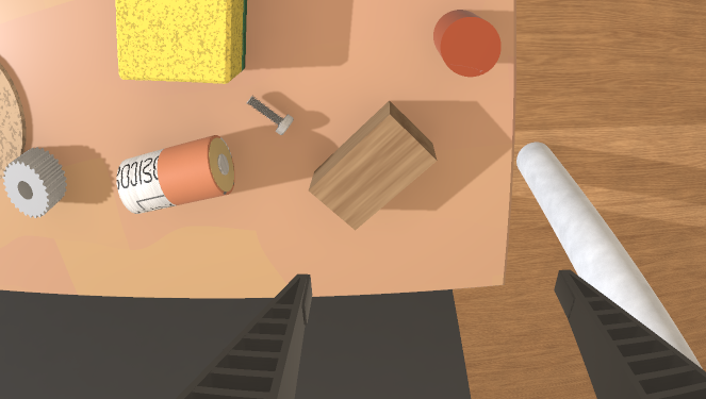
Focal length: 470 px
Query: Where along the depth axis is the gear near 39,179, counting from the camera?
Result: About 25.2 cm.
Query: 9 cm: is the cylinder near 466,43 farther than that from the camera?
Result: Yep.
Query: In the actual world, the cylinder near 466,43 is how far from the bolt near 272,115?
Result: About 10.7 cm.
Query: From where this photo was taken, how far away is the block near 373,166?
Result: About 23.4 cm.
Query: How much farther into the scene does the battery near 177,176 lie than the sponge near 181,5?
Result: About 3.9 cm.
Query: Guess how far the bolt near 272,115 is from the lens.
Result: About 24.1 cm.
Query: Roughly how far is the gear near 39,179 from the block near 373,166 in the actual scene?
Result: About 20.9 cm.
